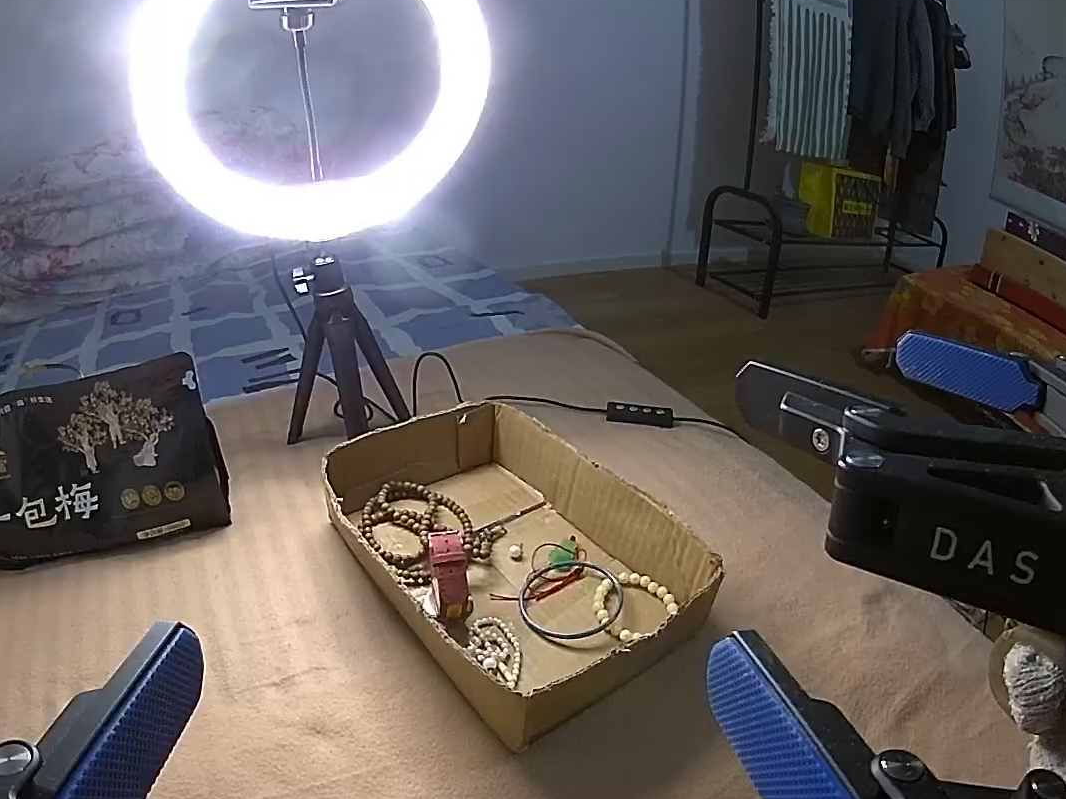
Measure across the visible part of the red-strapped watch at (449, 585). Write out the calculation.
Real span ≈ 6.1 cm
Opposite edges: (444, 531), (454, 624)
Span in pixels = √((454 − 444)² + (624 − 531)²) = 94 px
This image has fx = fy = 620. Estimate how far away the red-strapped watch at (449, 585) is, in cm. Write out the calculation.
Depth = focal length × real span ÷ span in pixels = 620 × 6.1 ÷ 94 = 40.2 cm
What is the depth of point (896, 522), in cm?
8.3
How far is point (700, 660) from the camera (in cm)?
36.8
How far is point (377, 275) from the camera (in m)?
1.09
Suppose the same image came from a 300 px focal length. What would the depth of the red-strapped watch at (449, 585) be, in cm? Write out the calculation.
Depth = focal length × real span ÷ span in pixels = 300 × 6.1 ÷ 94 = 19.5 cm
